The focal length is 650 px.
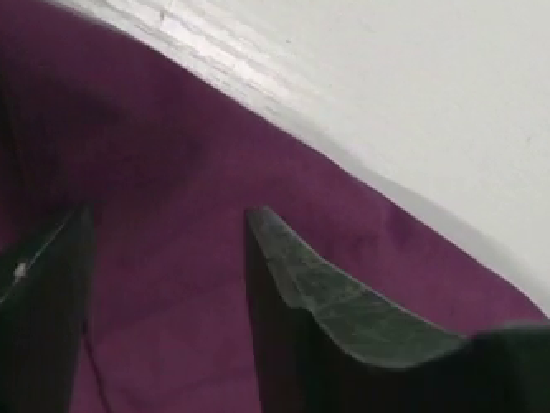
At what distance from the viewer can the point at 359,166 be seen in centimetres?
22.4

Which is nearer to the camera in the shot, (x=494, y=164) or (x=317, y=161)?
(x=317, y=161)

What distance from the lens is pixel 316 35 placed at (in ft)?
0.615

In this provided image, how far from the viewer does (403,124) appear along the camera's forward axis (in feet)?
0.742

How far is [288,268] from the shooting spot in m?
0.122

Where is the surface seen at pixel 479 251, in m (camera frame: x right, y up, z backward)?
(0.086, -0.018, -0.290)

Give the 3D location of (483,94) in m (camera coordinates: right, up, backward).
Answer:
(0.075, 0.041, -0.243)

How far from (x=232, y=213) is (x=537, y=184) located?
0.507ft

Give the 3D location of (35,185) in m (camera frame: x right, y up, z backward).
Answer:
(-0.061, 0.005, -0.159)

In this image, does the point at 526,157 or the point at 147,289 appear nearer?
the point at 147,289

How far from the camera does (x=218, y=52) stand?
6.79 inches

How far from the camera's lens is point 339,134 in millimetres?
211

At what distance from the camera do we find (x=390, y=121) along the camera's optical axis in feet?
0.727

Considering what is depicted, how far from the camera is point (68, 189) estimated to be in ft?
0.539

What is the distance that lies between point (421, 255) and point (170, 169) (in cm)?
12.4

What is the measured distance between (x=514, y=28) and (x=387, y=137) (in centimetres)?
6.3

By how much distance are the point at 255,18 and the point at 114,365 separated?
0.372 ft

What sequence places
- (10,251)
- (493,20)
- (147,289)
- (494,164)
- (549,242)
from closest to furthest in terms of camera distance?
1. (10,251)
2. (147,289)
3. (493,20)
4. (494,164)
5. (549,242)

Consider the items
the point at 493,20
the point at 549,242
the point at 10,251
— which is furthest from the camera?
the point at 549,242

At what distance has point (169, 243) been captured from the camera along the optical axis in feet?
0.633

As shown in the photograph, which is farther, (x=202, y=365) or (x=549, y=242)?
(x=549, y=242)

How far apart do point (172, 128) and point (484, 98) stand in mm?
129

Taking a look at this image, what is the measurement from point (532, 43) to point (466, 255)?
0.089 metres
